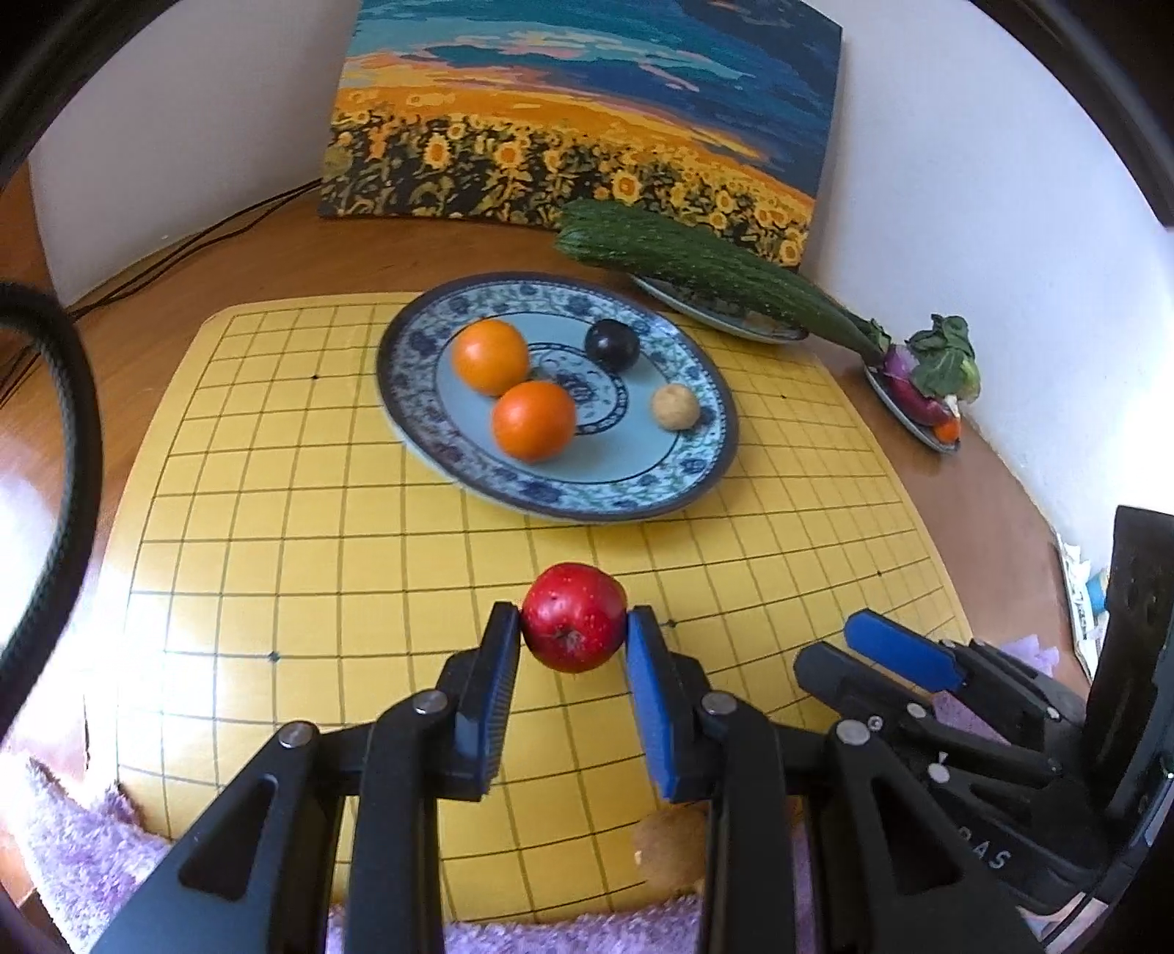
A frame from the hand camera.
Q1. Estimate the small dark purple-black round fruit at (613, 346)'s real width, not how big it looks in the image. Answer in cm. Return JSON.
A1. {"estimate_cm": 3}

Q2. please estimate depth for the small pale tan round fruit at (674, 405)
Answer in cm. Return JSON.
A2. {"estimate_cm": 20}

